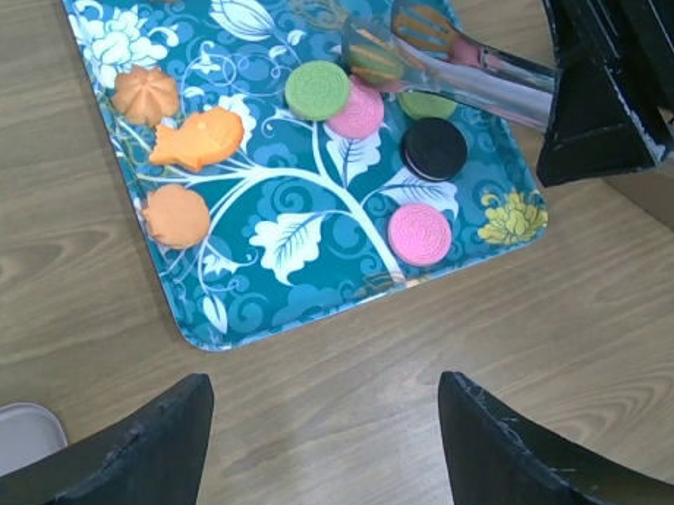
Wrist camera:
Between the tray at x=304, y=201 and the green cookie at x=317, y=87, the one farther from the gripper's fingertips is the green cookie.
Horizontal move in the image needed to bring the tray at x=304, y=201 to the pink cookie at x=418, y=233: right.
In image terms, the vertical direction the green cookie at x=317, y=87 must move to reach the pink cookie at x=418, y=233 is down.
